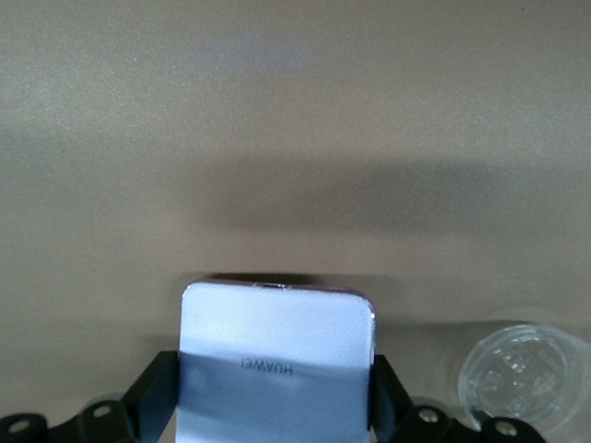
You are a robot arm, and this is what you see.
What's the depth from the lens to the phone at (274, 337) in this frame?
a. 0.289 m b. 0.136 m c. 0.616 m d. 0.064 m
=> b
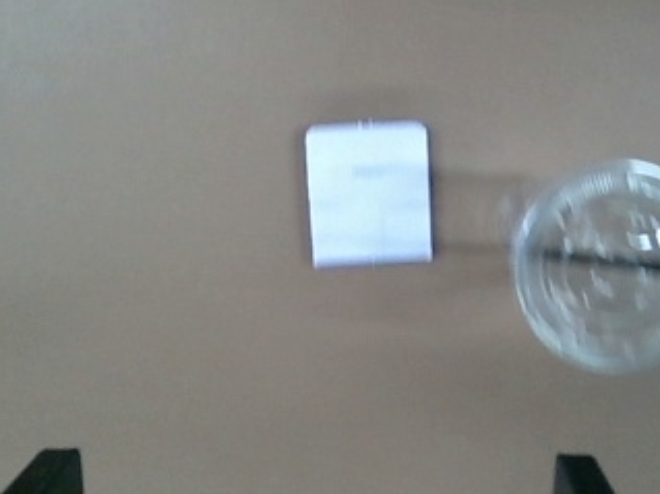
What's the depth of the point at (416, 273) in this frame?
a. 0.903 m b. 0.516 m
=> b
